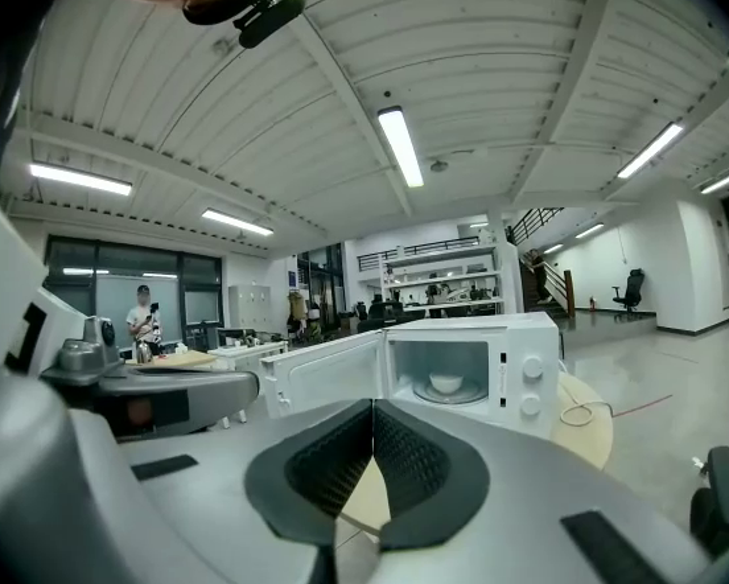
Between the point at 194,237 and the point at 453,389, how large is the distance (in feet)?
15.668

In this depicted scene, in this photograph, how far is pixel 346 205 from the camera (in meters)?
3.325

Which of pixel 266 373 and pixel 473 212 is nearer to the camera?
pixel 266 373

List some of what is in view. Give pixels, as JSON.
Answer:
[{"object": "person", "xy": [141, 320]}]

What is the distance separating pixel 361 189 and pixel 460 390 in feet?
9.954

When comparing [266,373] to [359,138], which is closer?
[266,373]

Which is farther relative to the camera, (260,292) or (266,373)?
(260,292)

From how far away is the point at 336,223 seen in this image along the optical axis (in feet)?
13.185

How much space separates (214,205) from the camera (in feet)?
8.635

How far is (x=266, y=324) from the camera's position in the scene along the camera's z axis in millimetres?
4195

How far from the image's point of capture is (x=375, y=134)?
5.405 ft

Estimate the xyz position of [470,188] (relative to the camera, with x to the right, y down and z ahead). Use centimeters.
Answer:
(176.1, -176.0, 289.6)

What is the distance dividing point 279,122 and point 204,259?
359.5 centimetres

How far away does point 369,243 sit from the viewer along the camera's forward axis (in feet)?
16.314

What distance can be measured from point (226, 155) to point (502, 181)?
3900 millimetres

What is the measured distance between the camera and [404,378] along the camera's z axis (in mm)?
629

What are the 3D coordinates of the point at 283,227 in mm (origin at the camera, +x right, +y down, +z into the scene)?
(-1566, -1235, 3646)

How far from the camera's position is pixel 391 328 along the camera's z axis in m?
0.585
